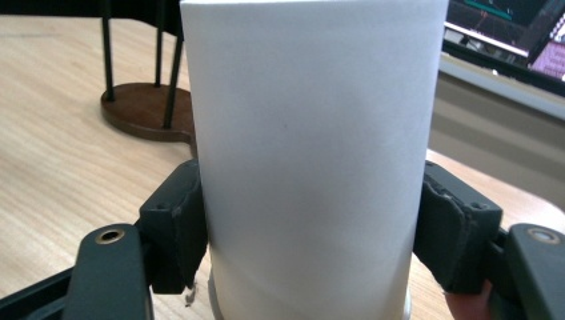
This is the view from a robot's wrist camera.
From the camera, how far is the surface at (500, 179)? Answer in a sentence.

From where the picture was taken, the surface at (500, 179) is about 137.6 cm away.

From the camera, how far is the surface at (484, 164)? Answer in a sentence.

From where the picture was taken, the surface at (484, 164) is about 138.0 cm away.

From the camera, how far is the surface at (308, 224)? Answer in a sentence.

From where the picture was taken, the surface at (308, 224) is about 6.1 cm away.

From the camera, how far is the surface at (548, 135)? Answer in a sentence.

From where the picture was taken, the surface at (548, 135) is about 124.7 cm away.

